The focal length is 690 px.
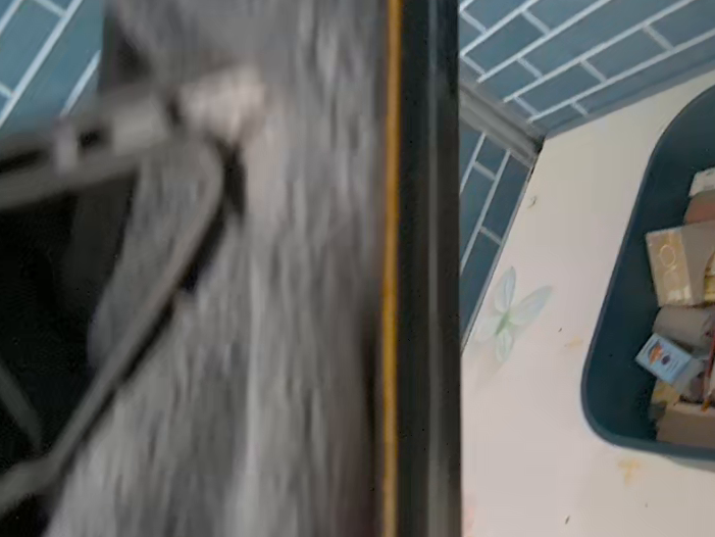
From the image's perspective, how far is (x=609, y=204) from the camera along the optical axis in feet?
2.075

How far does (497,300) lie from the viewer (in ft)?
2.435

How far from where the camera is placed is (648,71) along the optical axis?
669mm

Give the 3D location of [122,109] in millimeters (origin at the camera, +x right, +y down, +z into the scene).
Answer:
(-33, -21, 100)

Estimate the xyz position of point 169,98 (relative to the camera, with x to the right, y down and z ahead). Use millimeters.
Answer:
(-26, -22, 98)

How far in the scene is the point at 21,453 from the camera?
110 mm

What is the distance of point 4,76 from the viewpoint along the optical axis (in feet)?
2.120

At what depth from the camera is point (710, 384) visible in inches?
15.65

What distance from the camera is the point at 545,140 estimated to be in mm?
836

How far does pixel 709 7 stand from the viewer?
0.564m

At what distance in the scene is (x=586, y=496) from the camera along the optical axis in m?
0.488
